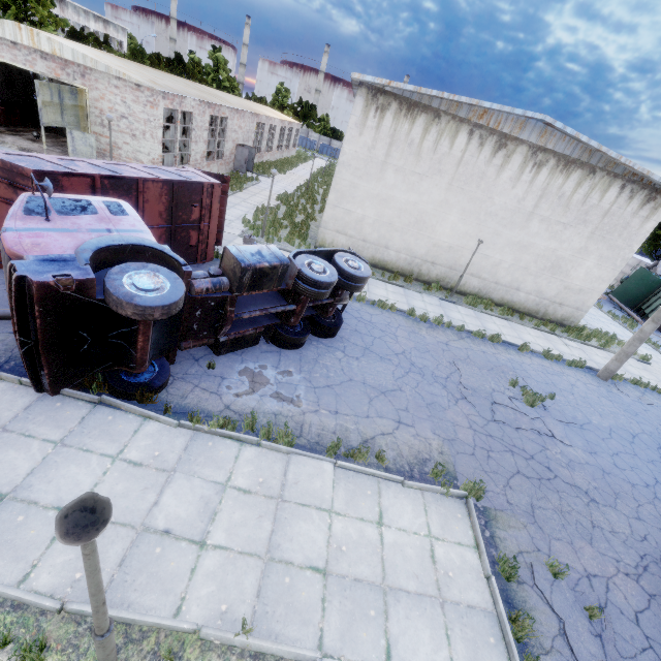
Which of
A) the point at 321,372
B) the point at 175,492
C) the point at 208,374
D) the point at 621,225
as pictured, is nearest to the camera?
the point at 175,492

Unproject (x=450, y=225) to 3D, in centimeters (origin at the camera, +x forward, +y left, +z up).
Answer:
(1758, -640, 558)

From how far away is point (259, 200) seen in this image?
24406 millimetres

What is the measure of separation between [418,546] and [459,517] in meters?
1.30

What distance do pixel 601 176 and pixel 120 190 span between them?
20423 mm

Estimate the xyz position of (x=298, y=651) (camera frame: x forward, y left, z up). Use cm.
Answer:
(436, 42, -423)

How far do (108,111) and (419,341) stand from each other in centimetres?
1959

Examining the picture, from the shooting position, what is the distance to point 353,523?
6.16m

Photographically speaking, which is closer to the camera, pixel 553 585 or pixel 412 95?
pixel 553 585

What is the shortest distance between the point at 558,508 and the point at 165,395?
956 cm

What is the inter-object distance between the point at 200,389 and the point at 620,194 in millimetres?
20883

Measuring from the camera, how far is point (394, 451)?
7.90 metres

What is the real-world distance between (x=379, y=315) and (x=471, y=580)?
9557 millimetres

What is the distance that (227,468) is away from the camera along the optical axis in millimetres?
6344

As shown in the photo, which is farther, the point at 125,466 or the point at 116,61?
the point at 116,61

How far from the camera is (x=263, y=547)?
212 inches

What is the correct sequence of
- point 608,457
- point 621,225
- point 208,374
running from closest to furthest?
point 208,374 < point 608,457 < point 621,225

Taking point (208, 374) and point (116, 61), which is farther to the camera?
point (116, 61)

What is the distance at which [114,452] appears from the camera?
5965mm

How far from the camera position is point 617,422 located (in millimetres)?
12188

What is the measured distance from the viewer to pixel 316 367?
32.1 ft

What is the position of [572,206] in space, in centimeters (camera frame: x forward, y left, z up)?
(1666, -1221, 627)

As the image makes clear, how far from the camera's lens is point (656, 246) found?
3678cm
